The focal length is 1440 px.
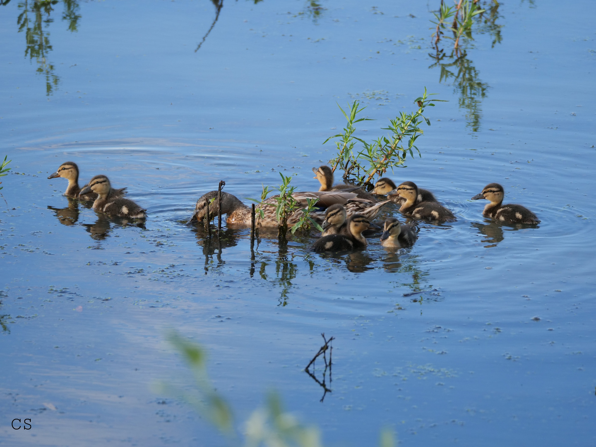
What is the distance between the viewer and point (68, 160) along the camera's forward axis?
1687cm

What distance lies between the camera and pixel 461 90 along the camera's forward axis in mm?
21297

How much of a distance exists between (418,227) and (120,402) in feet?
22.0

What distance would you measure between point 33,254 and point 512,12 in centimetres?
1841

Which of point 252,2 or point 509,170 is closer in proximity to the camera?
point 509,170

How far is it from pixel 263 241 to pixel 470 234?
1.96m

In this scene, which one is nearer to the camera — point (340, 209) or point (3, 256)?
point (3, 256)

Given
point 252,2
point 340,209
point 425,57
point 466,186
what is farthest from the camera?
point 252,2

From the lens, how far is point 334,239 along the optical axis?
1238 centimetres

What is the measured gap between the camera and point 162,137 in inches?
709

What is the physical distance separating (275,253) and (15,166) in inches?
192

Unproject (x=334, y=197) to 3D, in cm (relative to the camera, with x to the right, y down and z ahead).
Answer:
(36, -26, 1445)

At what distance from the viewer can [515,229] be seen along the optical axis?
13836 millimetres

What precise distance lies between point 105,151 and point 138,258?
234 inches

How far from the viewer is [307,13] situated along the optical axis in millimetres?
27484

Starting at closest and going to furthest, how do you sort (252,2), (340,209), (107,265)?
(107,265) < (340,209) < (252,2)

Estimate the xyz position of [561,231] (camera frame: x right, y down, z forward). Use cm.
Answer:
(246, 8, 1348)

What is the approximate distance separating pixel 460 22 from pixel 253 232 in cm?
1448

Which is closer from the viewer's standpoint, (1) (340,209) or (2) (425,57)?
(1) (340,209)

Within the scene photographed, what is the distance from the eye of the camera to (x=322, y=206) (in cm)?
1450

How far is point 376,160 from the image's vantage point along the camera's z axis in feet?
54.1

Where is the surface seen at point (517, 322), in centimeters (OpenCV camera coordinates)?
(148, 66, 970)

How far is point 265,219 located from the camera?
551 inches
